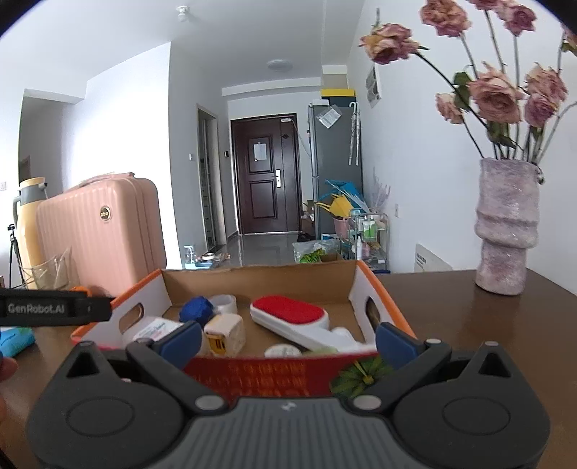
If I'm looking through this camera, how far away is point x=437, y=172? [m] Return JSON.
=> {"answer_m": 1.067}
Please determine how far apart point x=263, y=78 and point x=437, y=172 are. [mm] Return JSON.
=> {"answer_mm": 3895}
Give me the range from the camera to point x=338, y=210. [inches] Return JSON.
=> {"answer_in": 102.0}
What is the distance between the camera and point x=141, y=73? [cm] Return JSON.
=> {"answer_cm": 215.5}
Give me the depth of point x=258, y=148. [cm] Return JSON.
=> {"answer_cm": 449.8}
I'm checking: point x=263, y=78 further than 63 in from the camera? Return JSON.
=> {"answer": true}
